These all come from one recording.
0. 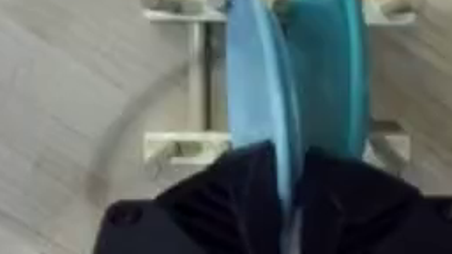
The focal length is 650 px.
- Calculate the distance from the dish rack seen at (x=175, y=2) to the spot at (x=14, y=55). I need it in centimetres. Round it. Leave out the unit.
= 8
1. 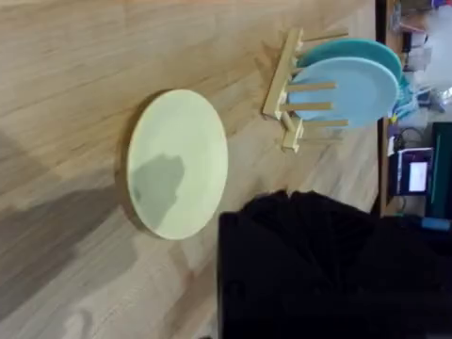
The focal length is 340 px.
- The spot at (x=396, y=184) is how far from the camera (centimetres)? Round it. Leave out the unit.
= 226
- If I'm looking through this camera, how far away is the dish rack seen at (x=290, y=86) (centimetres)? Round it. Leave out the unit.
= 38
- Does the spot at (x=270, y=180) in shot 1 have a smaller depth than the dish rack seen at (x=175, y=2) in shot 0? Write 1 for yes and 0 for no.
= 0
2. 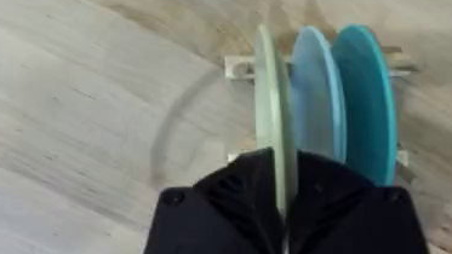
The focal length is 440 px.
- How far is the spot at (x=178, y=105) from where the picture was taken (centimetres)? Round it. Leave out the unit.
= 32
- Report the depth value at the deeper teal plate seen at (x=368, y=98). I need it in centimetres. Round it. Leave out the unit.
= 21
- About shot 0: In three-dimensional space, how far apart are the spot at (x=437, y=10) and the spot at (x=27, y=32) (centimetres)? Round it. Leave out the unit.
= 20
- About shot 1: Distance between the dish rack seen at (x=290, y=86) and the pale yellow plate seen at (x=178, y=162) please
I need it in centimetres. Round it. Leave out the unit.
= 18
